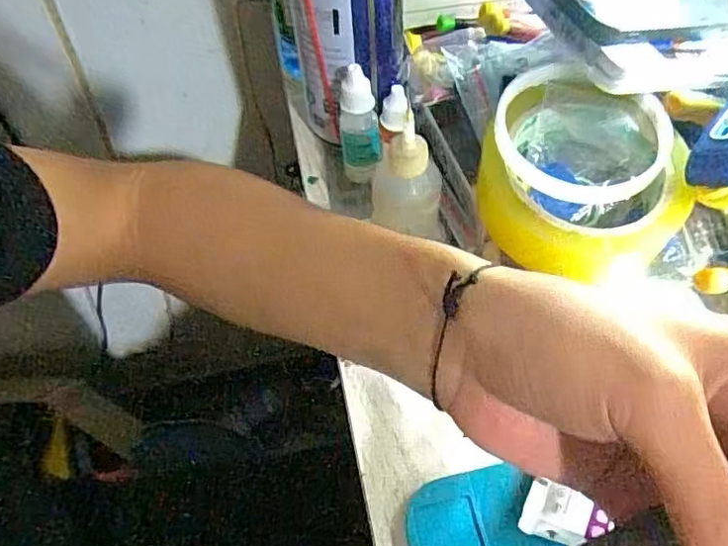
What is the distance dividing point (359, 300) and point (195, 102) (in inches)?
18.96

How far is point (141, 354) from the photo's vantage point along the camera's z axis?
100.2cm

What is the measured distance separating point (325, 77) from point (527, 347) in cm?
23.5

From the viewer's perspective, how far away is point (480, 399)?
0.673 feet

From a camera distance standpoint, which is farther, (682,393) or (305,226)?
(305,226)

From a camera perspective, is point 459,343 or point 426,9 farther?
point 426,9

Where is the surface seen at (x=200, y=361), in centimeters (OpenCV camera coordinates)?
(-27.5, 15.0, 102.7)

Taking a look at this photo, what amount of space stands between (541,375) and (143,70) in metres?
0.571

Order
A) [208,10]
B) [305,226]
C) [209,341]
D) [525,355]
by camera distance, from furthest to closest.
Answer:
[209,341], [208,10], [305,226], [525,355]

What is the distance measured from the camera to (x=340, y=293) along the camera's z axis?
0.273 m

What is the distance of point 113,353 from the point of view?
0.993m

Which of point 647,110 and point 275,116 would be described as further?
point 275,116

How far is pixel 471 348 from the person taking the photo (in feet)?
0.665

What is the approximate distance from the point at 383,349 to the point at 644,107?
0.600 ft

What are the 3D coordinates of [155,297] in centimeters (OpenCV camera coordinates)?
(-33.1, 3.9, 97.6)

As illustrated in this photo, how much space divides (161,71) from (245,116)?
0.350 feet

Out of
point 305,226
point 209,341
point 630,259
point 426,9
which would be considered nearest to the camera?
point 630,259

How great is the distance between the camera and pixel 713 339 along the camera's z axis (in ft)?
0.586

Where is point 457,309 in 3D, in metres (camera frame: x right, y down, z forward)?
(0.032, 0.013, 0.203)

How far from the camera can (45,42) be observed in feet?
1.819

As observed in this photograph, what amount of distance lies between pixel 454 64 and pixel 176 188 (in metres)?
0.179

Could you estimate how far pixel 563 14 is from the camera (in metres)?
0.291

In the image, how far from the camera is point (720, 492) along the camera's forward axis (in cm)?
15.2
